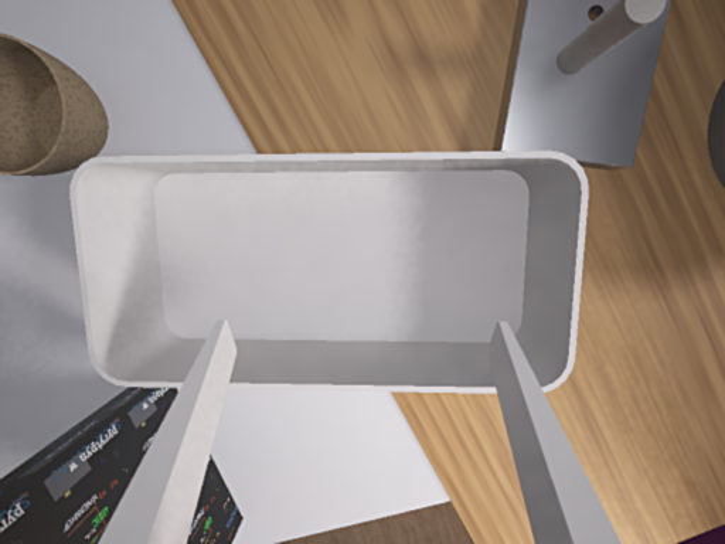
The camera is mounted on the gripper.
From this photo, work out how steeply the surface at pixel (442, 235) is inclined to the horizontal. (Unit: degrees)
0
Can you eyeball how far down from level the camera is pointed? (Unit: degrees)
80
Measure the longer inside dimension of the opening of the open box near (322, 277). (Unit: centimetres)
24.1
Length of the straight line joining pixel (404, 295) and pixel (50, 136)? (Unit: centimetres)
25.5
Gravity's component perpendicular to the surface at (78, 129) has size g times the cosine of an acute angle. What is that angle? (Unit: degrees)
87
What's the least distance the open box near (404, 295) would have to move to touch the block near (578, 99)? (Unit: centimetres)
0.5
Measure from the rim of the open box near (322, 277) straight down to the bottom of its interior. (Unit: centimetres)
6.9
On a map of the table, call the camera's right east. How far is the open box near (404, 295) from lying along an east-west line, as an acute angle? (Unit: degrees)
0
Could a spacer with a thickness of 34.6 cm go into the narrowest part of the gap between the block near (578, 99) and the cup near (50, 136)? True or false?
false
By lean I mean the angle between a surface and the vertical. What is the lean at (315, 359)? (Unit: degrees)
0
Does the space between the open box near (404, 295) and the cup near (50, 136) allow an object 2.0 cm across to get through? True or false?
true
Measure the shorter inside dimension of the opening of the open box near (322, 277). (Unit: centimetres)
11.1
